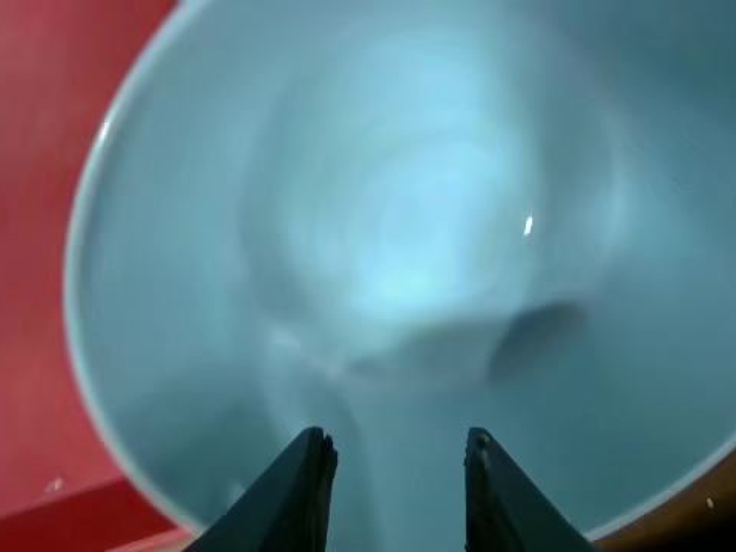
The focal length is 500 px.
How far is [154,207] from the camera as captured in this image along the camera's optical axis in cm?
10.2

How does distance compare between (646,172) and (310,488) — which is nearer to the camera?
(310,488)

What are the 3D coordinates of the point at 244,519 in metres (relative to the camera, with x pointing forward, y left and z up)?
(0.062, 0.015, -0.030)

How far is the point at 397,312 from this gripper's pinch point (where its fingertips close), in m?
0.045

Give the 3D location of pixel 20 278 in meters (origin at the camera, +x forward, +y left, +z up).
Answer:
(0.105, 0.070, 0.000)

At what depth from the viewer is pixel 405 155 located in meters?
0.115

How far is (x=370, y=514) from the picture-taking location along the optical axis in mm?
130

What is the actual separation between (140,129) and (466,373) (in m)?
0.102

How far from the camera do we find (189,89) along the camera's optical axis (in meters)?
0.093

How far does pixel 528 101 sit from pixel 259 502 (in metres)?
0.098

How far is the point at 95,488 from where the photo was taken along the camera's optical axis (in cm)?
13.7

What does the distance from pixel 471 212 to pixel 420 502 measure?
0.077m

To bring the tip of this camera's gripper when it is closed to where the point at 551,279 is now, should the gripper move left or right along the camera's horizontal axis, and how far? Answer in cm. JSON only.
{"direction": "right", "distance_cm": 4.6}

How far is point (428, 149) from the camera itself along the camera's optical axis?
11.5cm

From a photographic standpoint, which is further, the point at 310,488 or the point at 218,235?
the point at 218,235

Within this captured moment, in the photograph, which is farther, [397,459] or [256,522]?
[397,459]

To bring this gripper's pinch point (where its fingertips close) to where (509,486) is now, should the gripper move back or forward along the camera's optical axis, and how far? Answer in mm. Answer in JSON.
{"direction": "back", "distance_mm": 27}

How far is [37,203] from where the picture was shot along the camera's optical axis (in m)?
0.098

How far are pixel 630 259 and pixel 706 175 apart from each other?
2.8cm

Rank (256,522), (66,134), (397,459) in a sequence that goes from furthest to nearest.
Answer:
(397,459)
(66,134)
(256,522)

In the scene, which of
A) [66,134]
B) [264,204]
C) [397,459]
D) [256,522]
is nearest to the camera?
[256,522]

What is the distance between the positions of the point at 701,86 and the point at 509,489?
0.099 meters

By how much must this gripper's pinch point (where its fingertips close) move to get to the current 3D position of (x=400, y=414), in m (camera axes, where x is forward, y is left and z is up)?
(0.045, -0.004, -0.005)

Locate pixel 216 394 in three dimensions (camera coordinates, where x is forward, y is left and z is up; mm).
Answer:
(119, 35, -28)

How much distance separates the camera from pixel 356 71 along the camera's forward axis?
0.103 metres

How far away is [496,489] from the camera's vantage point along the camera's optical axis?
6.7 cm

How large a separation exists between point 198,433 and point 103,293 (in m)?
0.038
